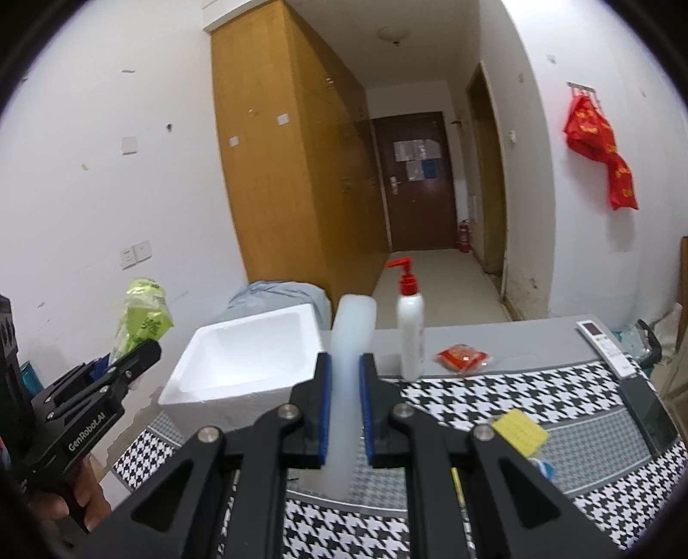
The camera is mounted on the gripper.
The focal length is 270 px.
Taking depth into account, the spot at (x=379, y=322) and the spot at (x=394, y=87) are 3.33 m apart.
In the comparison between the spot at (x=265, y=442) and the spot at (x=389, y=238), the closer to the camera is the spot at (x=265, y=442).
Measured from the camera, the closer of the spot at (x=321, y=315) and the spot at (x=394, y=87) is the spot at (x=321, y=315).
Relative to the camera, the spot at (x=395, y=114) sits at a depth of 3.09 m.
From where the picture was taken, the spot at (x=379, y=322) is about 2.11 m away.
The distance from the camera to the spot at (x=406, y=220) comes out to 3.70 m.
